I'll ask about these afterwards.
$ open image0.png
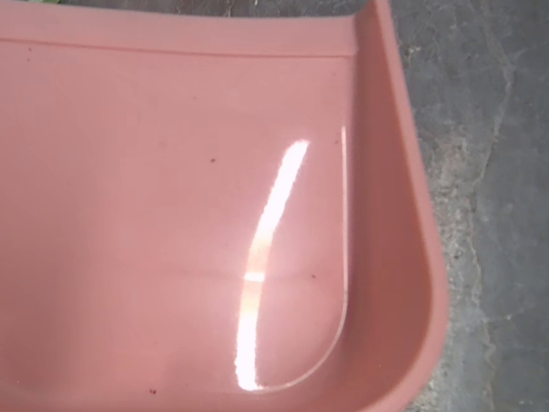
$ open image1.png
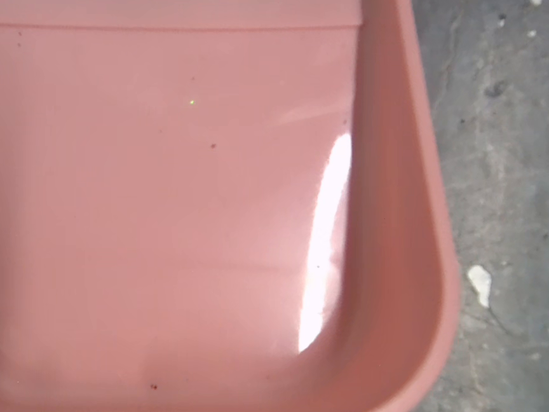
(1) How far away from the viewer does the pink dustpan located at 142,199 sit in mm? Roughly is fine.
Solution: about 126 millimetres
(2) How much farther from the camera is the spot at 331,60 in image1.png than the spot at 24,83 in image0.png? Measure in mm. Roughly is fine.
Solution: 26 millimetres
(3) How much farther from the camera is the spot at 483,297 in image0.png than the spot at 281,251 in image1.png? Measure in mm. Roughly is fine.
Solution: 67 millimetres
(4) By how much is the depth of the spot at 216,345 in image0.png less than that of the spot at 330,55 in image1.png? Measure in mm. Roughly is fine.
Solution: 30 millimetres
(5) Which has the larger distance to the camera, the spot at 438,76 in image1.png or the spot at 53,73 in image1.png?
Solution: the spot at 438,76 in image1.png
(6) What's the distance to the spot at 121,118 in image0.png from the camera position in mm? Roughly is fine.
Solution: about 132 millimetres
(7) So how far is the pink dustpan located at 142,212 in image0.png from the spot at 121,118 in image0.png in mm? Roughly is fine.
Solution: about 30 millimetres
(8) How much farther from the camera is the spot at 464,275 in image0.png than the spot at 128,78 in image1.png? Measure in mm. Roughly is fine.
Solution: 69 millimetres
